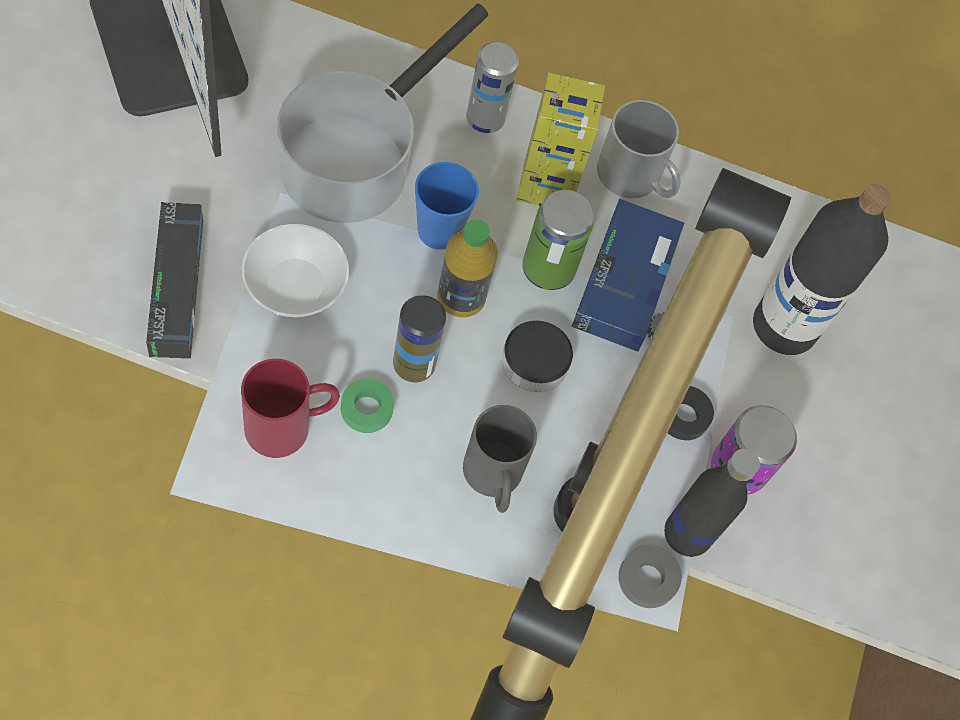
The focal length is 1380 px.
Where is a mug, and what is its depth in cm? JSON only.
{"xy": [643, 137], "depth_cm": 185.1}
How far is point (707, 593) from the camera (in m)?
2.267
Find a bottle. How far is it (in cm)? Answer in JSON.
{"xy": [467, 270], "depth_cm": 162.6}
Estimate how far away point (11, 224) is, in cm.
170.8
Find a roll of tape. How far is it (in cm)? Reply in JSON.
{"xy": [701, 420], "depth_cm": 168.6}
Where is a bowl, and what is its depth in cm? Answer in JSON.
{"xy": [295, 270], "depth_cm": 172.4}
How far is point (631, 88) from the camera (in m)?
2.697
